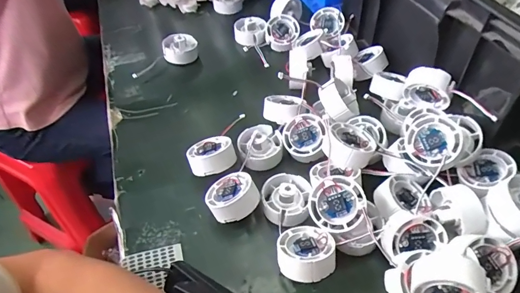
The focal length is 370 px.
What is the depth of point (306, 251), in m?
0.340
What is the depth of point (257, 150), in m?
0.442
